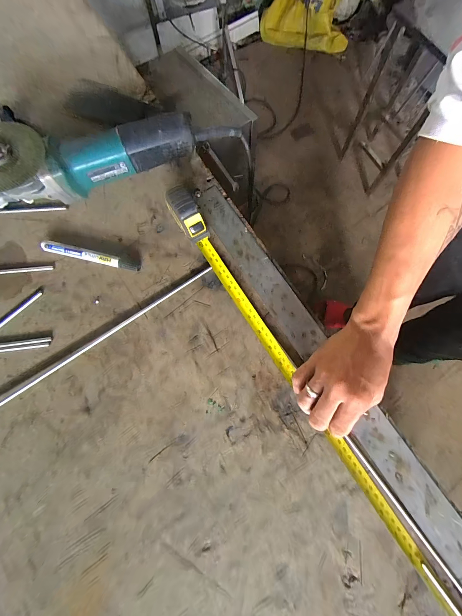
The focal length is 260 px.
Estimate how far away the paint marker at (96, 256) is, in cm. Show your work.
Edges: (40, 245), (140, 267)
True span parallel to the image plane: about 14.8 cm
Apparent span = sqrt((140 - 40)^2 + (267 - 245)^2) = 102 px
Distance from the camera = focal length * true span / apparent span = 260 * 14.8 / 102 = 37.7 cm
